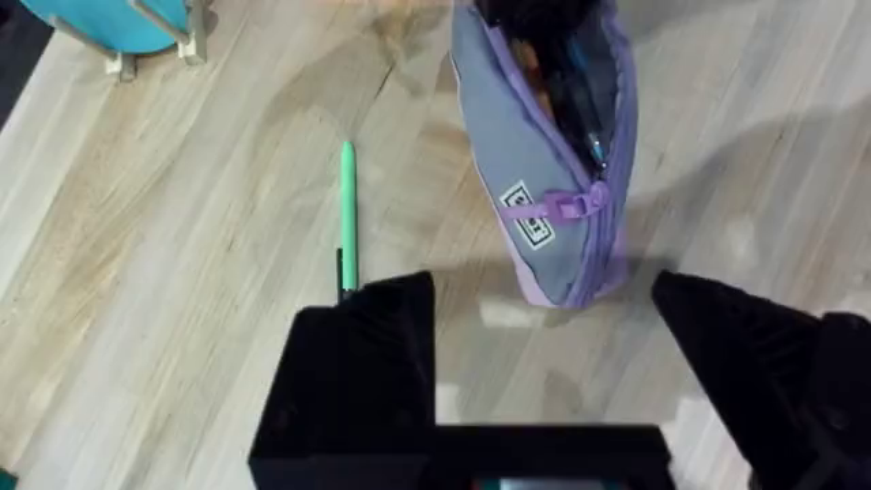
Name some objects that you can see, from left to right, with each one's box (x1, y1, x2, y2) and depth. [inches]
wooden stand: [49, 0, 207, 82], 16.0 in
green pen: [338, 142, 358, 299], 14.4 in
gray purple pencil case: [452, 0, 638, 308], 10.5 in

